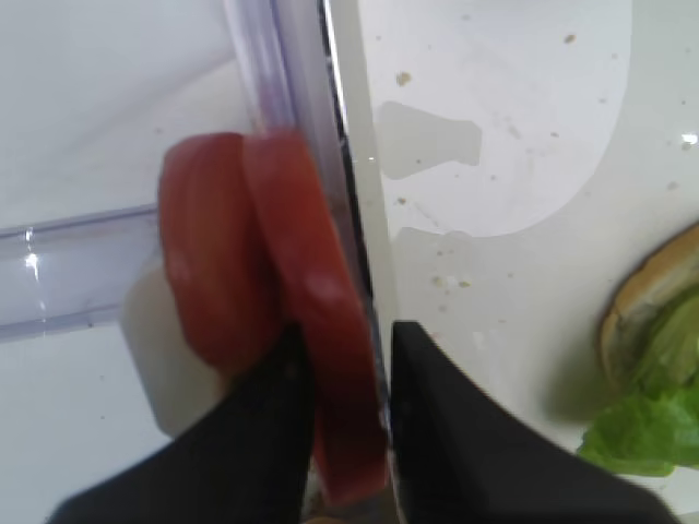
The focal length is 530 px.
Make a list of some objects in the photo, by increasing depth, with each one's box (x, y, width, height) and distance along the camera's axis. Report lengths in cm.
1. clear plastic container: [0, 0, 357, 524], 14.2 cm
2. green lettuce: [578, 287, 121, 189], 14.7 cm
3. white plate: [360, 0, 339, 450], 15.4 cm
4. bread bun: [599, 224, 100, 166], 15.9 cm

